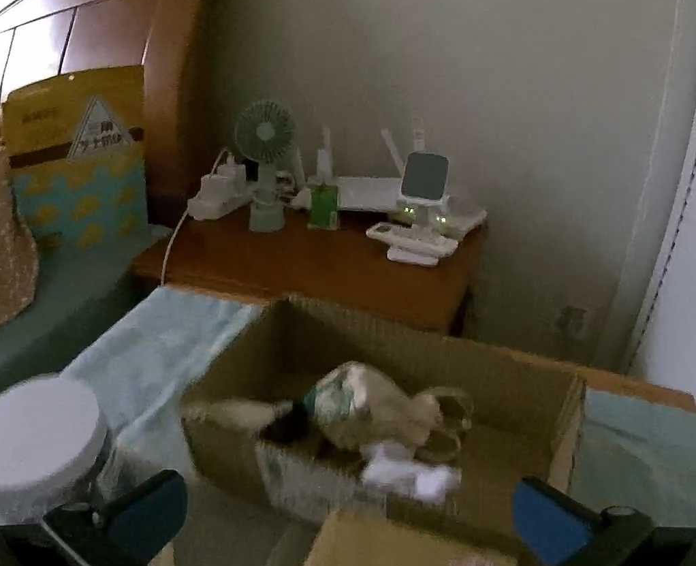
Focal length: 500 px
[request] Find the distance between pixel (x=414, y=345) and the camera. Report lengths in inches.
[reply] 13.7 inches.
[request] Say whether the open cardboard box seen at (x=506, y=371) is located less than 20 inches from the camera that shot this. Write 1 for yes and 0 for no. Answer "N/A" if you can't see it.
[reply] 1
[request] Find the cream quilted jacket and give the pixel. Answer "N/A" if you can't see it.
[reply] N/A
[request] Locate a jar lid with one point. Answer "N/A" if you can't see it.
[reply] (x=36, y=432)
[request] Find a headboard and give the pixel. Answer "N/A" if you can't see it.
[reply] (x=50, y=30)
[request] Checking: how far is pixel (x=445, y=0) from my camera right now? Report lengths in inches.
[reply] 31.0 inches.
